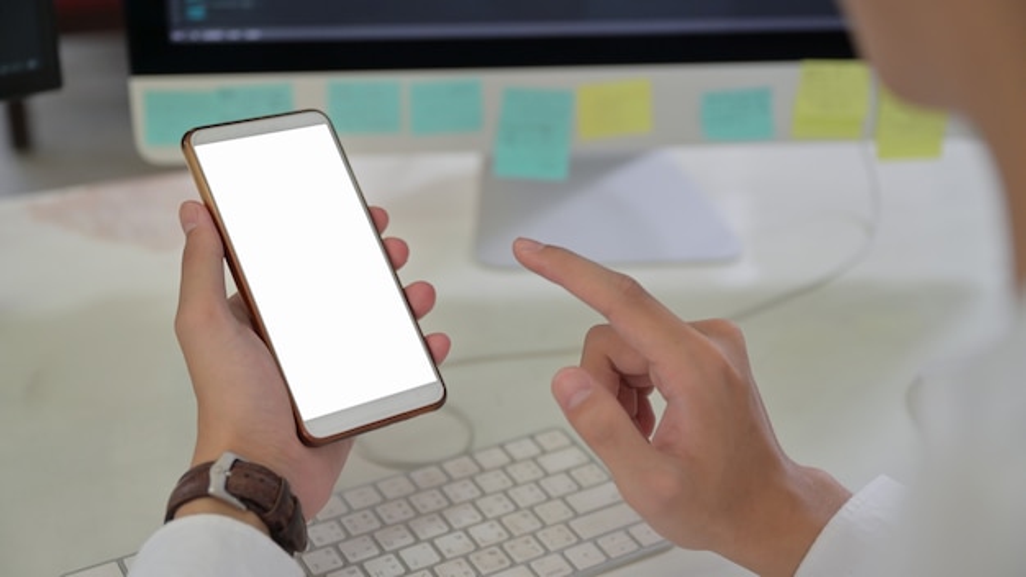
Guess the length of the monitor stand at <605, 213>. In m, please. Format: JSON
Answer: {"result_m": 0.18}
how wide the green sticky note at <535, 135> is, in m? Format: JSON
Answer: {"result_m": 0.06}
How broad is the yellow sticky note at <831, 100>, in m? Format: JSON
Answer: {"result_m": 0.06}
